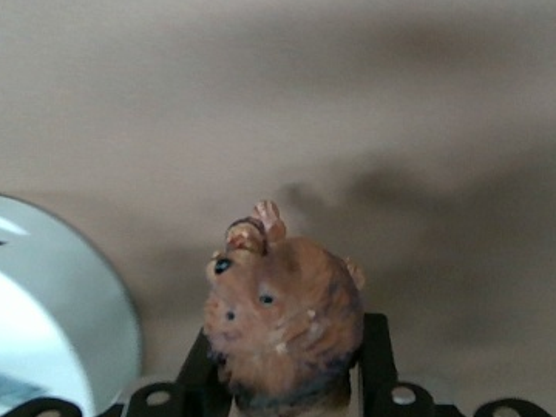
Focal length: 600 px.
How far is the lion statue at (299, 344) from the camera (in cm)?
13.1
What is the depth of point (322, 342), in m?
0.12
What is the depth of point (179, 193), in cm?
20.7
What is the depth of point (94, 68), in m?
0.20
